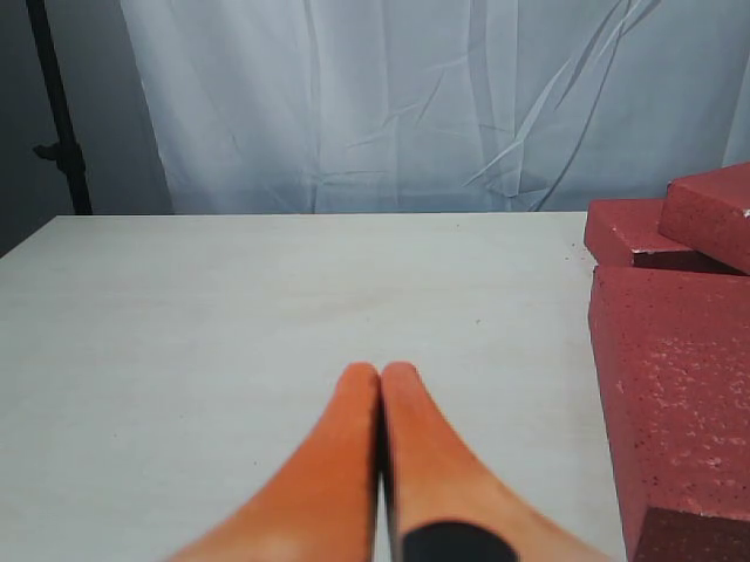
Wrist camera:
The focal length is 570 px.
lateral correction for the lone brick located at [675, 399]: right
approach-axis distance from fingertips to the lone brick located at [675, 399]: 17.6 cm
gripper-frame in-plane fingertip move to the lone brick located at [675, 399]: 16.7 cm right, then 11.9 cm down
